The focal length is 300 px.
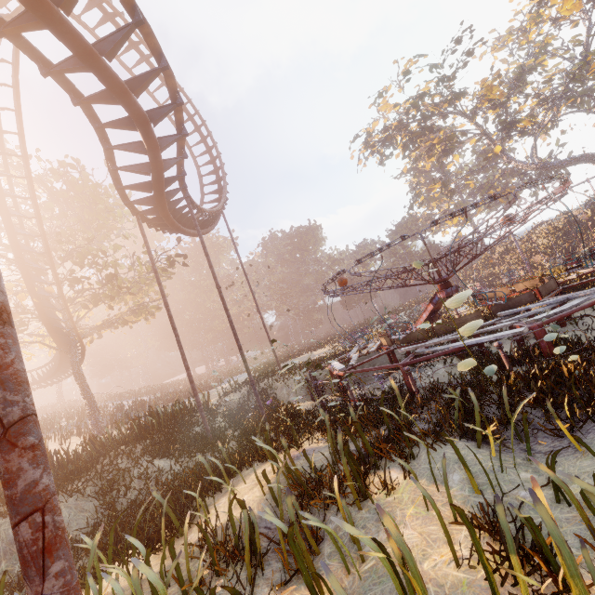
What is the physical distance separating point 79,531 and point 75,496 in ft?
3.93

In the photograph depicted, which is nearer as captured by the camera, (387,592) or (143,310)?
(387,592)

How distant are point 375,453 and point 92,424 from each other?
21410mm

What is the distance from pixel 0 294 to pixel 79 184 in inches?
910

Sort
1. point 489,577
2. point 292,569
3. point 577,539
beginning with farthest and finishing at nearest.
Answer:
point 292,569, point 577,539, point 489,577

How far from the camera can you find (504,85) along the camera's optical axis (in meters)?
35.1

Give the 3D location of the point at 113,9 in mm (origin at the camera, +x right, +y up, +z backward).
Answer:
(-9981, 15641, -16172)

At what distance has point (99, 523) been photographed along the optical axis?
7.59m

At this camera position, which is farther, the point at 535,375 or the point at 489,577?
the point at 535,375

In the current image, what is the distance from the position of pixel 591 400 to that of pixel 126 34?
10443 mm

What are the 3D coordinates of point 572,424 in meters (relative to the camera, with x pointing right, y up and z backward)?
(4.14, -1.91, -4.48)

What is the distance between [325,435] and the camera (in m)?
8.54

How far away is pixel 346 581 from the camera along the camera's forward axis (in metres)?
3.22

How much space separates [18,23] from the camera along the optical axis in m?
4.92

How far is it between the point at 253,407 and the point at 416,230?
202 feet

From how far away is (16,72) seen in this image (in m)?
12.4

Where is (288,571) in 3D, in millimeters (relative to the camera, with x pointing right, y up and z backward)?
(-107, -3325, -3613)

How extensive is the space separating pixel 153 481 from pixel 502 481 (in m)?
8.92

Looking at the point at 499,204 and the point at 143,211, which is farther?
the point at 499,204

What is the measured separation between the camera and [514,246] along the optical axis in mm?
38625

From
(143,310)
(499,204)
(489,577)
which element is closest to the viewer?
(489,577)

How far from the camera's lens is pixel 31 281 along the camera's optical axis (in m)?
16.1

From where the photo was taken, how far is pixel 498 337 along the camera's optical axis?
6.82m
